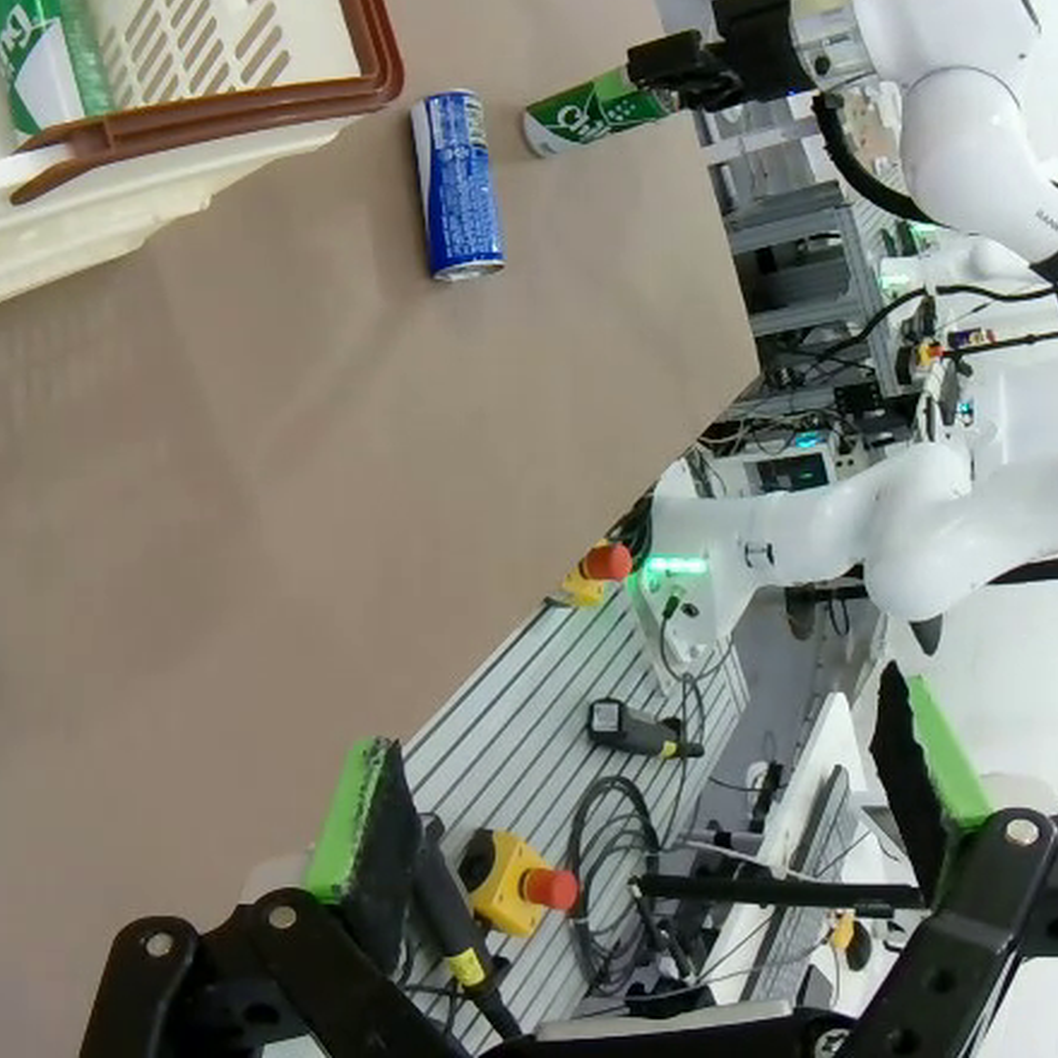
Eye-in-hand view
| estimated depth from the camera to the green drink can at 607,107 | 0.674 metres. |
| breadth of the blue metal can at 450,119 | 0.049 metres. |
